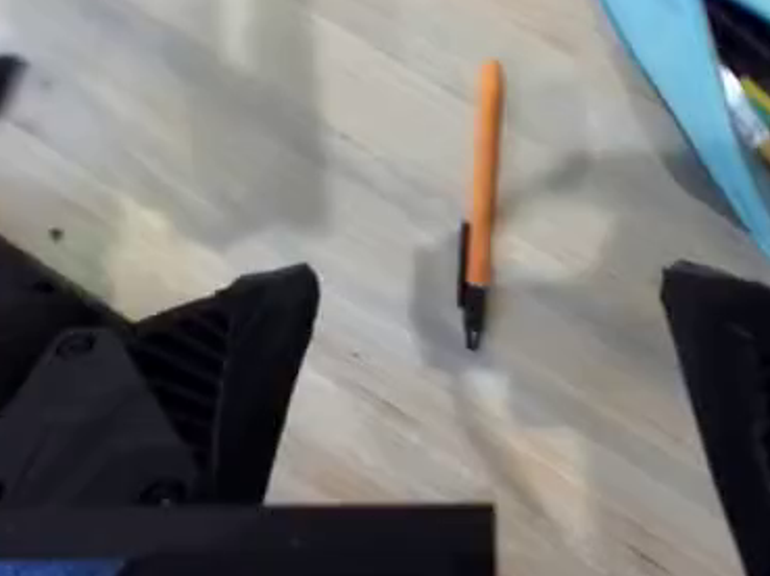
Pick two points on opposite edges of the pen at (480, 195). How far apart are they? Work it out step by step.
True size ≈ 14.5 cm
Opposite edges: (470, 349), (489, 62)
Size in the image = √((489 − 470)² + (349 − 62)²) = 288 px
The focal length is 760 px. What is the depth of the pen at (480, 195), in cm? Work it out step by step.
Distance from the camera = focal length × true size ÷ size in the image = 760 × 14.5 ÷ 288 = 38.3 cm
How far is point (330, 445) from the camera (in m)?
0.41
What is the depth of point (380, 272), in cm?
39.9
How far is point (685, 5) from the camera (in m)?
0.28
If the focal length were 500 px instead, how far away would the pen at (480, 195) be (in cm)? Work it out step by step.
Distance from the camera = focal length × true size ÷ size in the image = 500 × 14.5 ÷ 288 = 25.2 cm
